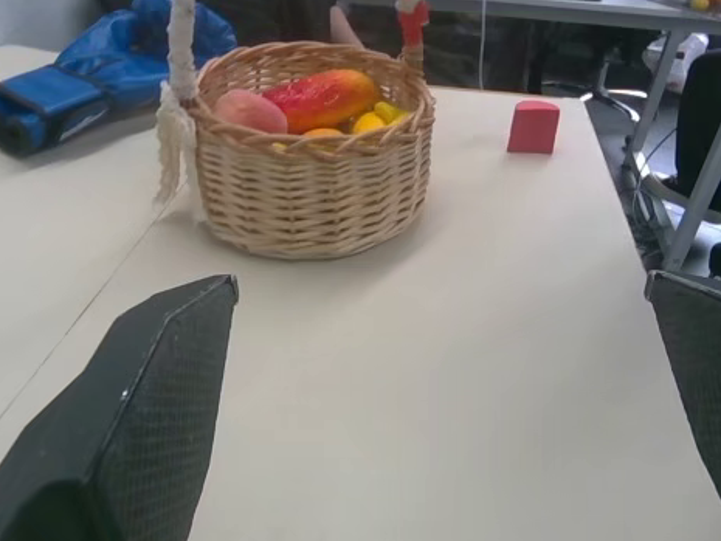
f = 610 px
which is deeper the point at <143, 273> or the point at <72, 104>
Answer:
Comparing the point at <72, 104> and the point at <143, 273>, the more distant object is the point at <72, 104>.
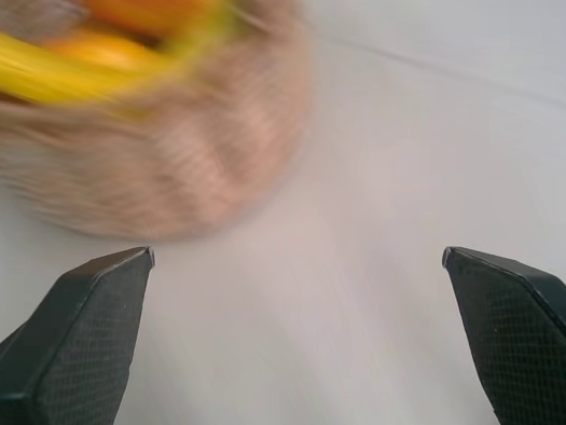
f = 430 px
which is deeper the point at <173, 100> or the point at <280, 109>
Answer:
Comparing the point at <280, 109> and the point at <173, 100>, the more distant object is the point at <280, 109>.
